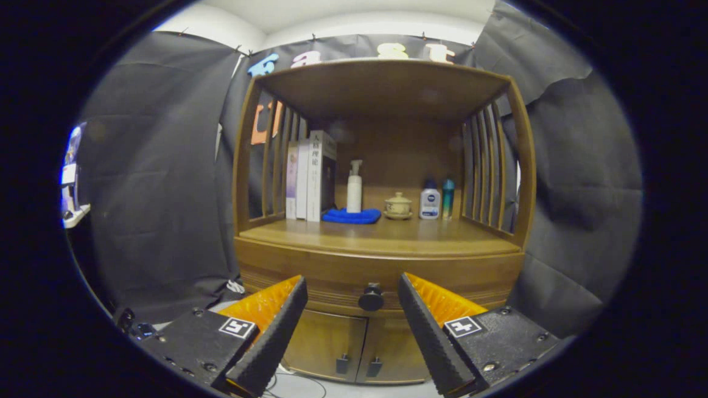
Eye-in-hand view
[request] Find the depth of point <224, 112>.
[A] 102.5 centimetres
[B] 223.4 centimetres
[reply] A
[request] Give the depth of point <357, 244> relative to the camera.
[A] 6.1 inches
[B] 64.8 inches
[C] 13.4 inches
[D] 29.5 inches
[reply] C
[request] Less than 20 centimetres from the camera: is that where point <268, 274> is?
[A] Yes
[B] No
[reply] B
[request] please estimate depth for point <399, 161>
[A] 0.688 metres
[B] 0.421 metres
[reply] A
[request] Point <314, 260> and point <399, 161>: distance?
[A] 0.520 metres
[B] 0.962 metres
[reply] A
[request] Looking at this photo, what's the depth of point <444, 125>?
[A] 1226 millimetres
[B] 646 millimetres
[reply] B
